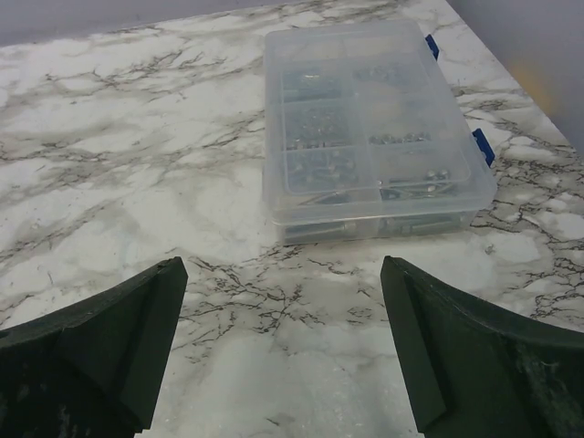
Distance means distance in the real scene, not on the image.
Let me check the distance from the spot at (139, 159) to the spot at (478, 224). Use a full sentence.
Between the spot at (139, 159) and the spot at (478, 224), the distance is 26.7 centimeters.
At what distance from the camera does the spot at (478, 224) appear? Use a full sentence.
The spot at (478, 224) lies at roughly 24.0 centimeters from the camera.
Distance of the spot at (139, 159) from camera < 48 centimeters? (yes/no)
yes
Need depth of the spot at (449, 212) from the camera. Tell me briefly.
The spot at (449, 212) is at a depth of 21.2 centimeters.
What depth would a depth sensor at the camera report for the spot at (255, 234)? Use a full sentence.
Looking through the camera, the spot at (255, 234) is about 24.8 centimeters away.
